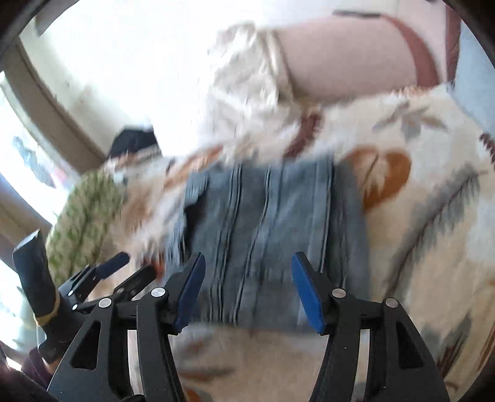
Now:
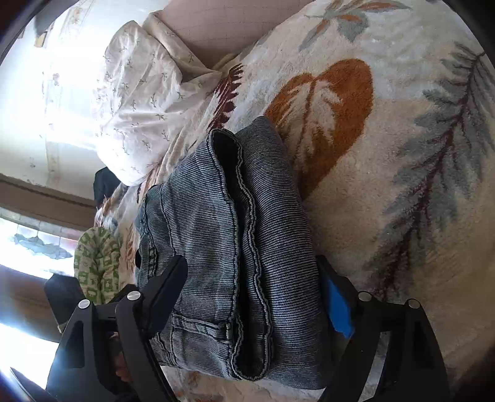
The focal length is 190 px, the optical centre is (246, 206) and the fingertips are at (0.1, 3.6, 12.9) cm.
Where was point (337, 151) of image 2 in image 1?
[382, 198]
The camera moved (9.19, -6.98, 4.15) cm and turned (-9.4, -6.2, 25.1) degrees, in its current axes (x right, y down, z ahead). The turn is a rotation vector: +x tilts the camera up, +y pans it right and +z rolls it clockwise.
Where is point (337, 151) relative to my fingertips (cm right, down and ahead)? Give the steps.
Same point in image 1: (382, 198)
Lens distortion: too large to triangulate
Depth by eye ≈ 11.1 cm
Right of the camera ≈ 6.0 cm
Down from the camera ≈ -3.6 cm
Offset = (right, down, depth) - fingertips = (6.0, -3.6, 11.1) - (0.1, 3.6, 12.9) = (5.9, -7.2, -1.8) cm
Between the fingers? no
